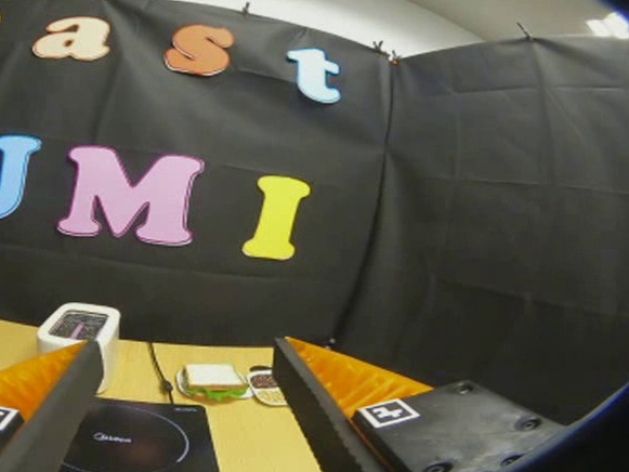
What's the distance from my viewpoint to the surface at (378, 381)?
10.8 centimeters.

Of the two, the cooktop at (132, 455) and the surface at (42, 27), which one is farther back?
The surface at (42, 27).

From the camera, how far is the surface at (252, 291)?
87.8 centimeters.

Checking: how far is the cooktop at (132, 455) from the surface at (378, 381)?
38.4 centimeters.

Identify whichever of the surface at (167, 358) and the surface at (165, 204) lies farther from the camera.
The surface at (165, 204).

